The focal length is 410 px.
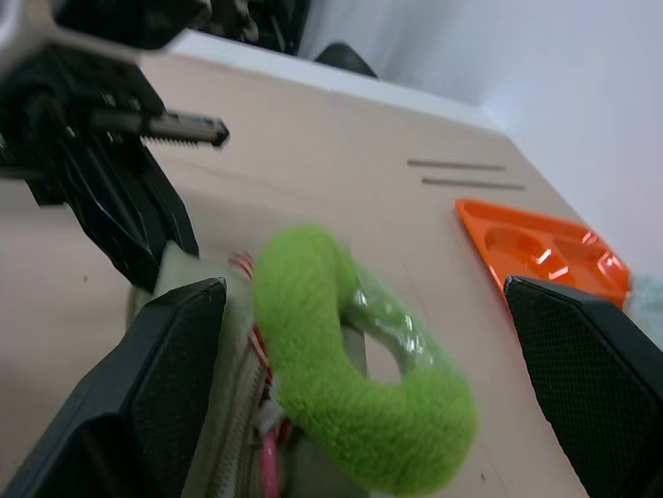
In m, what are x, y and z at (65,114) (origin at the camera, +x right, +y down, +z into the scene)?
(-0.088, -0.045, 0.137)

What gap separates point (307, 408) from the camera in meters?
0.084

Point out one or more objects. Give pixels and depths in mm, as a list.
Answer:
- keychain [353, 383]: 87 mm

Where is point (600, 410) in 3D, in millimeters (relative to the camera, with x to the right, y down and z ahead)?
(45, 27, 67)

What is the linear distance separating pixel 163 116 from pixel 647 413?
0.174 meters

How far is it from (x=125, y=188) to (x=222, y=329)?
6.9 centimetres

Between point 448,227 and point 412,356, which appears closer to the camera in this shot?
point 412,356

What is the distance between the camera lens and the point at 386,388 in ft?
0.292

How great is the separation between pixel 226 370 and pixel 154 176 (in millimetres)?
86

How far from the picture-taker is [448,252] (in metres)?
0.438

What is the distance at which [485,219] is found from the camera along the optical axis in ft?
1.666

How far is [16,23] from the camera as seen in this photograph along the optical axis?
0.433 feet

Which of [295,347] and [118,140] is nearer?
[295,347]

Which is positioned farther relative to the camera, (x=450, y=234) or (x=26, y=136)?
(x=450, y=234)

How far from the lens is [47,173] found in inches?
5.97

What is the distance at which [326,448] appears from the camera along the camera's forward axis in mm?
84

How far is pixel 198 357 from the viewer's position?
80mm

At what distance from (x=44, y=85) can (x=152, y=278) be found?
7.9cm
